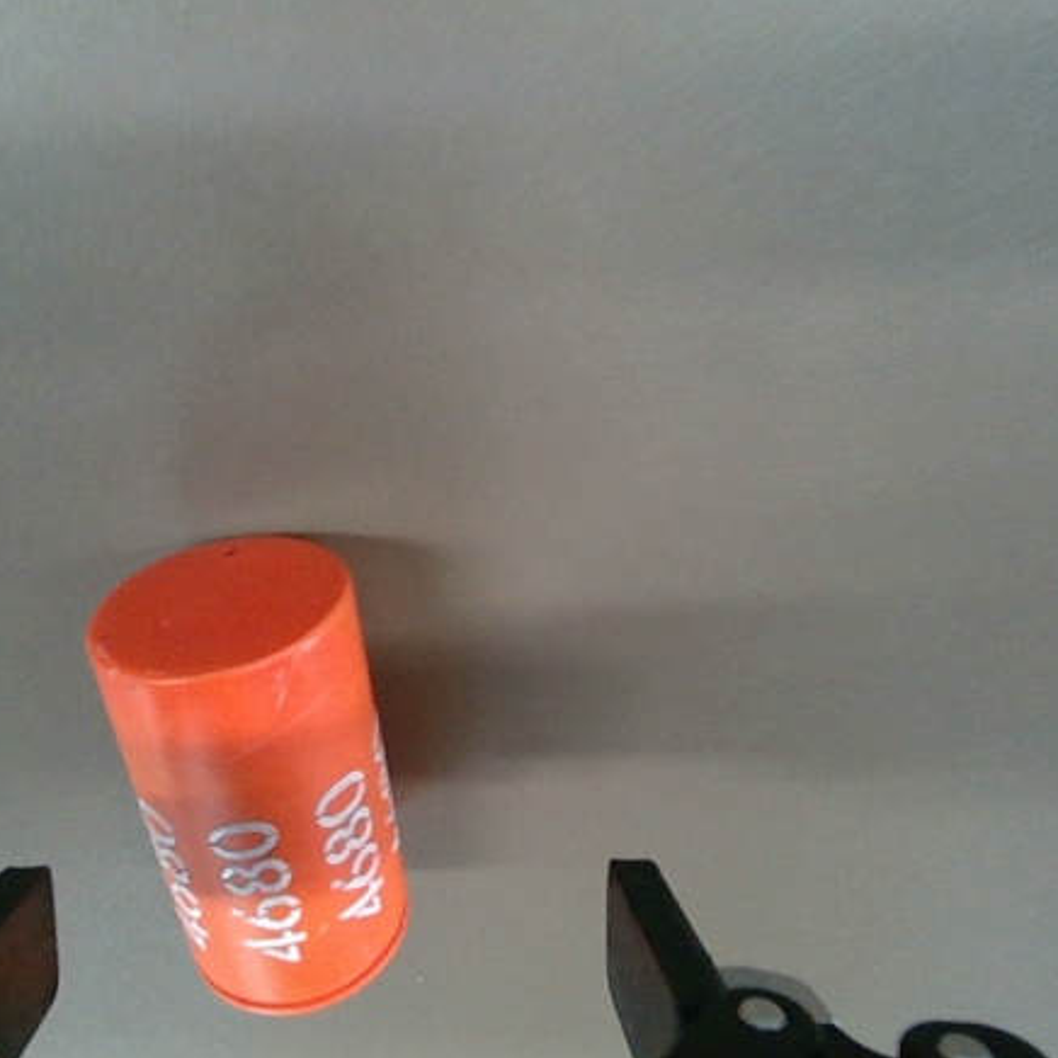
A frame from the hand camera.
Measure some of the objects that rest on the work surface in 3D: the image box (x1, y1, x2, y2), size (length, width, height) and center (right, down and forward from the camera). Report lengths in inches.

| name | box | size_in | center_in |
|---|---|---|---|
| orange battery | [87, 536, 408, 1014] | [3.1, 1.7, 1.7] | [-1.8, 1.7, 6.7] |

